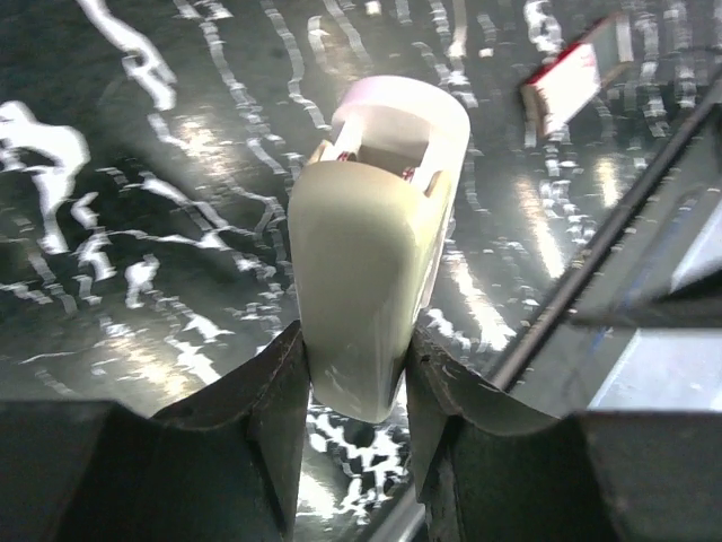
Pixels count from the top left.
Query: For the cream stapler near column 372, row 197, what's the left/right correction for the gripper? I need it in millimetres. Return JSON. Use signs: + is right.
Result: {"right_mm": 4}
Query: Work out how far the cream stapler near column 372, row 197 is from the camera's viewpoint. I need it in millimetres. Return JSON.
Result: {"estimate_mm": 78}
